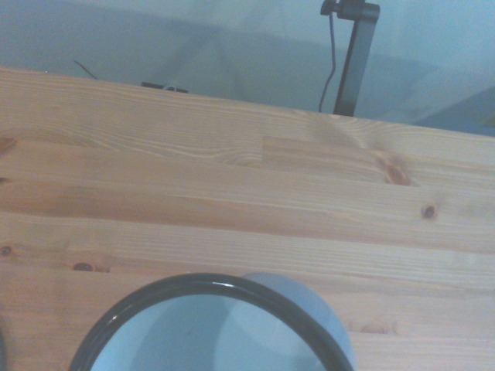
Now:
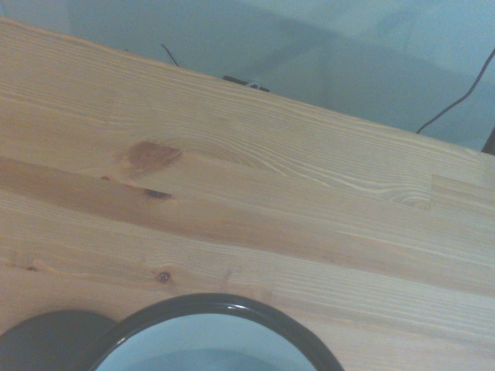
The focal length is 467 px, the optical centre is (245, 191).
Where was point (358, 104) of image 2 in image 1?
[269, 93]
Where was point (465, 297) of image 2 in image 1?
[299, 240]
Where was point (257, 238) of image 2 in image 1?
[93, 209]
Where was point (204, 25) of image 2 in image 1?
[103, 37]
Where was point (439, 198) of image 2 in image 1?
[271, 155]
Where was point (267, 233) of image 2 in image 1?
[104, 203]
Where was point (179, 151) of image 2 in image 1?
[13, 140]
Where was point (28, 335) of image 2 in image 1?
out of view
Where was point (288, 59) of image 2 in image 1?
[189, 58]
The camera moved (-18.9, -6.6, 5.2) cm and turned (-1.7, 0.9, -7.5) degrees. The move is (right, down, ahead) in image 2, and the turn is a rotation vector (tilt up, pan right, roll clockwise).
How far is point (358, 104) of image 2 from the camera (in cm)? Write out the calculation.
In image 1: (269, 93)
Lens distortion: small
With the camera's turn undone = (269, 93) rotated by (1.7, -0.9, 7.5) degrees = (275, 82)
Parallax in x = 275 - 358 = -83 px
Pixels from centre = 275 - 245 = 30 px
Depth = (focal length * move right - pixels from centre * move ahead) / parallax = (467 * (-18.9) - 30 * 5.2) / (-83) = (-8826.3 - 156) / (-83) = -8982.3 / (-83) = 108.2 cm
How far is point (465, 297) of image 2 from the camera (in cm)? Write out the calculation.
In image 1: (299, 240)
Lens distortion: small
With the camera's turn undone = (299, 240) rotated by (1.7, -0.9, 7.5) degrees = (286, 232)
Parallax in x = 286 - 465 = -179 px
Pixels from centre = 286 - 245 = 41 px
Depth = (focal length * move right - pixels from centre * move ahead) / parallax = (467 * (-18.9) - 41 * 5.2) / (-179) = (-8826.3 - 213.2) / (-179) = -9039.5 / (-179) = 50.5 cm
